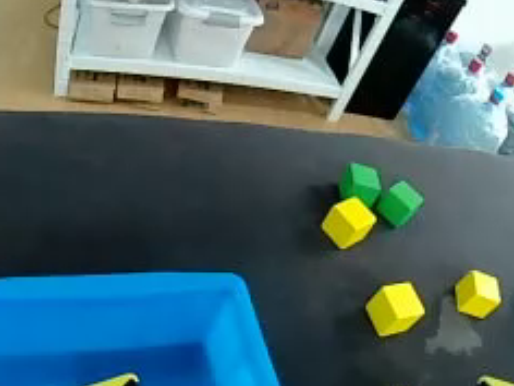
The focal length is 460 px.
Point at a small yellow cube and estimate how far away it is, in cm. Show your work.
Pixel: (395, 310)
Opposite edges: (371, 320), (418, 296)
Apparent size = sqrt((418 - 371)^2 + (320 - 296)^2) = 53 px
Physical size ≈ 4.1 cm
Distance from the camera = focal length * physical size / apparent size = 460 * 4.1 / 53 = 35.6 cm
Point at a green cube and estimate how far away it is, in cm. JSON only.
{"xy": [399, 206], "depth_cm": 43.9}
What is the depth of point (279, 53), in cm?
171.9
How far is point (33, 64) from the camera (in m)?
1.42
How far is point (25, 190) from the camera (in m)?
0.31
